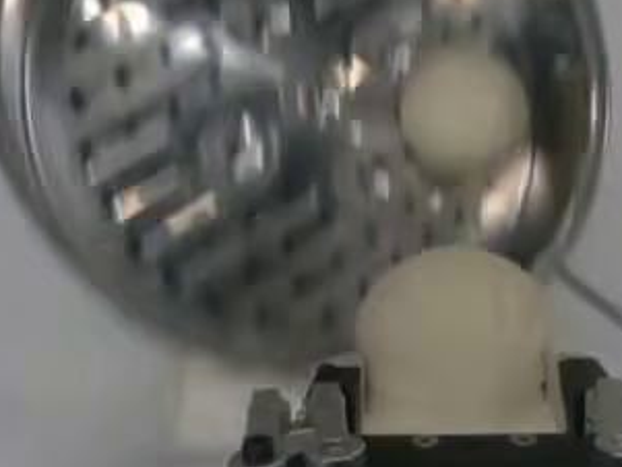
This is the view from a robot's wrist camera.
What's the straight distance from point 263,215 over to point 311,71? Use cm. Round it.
about 9 centimetres
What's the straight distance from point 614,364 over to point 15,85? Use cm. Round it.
about 49 centimetres
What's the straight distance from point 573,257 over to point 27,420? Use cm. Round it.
about 43 centimetres
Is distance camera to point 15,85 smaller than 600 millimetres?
yes
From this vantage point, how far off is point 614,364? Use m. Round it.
about 0.56 metres
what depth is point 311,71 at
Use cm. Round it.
about 39 centimetres
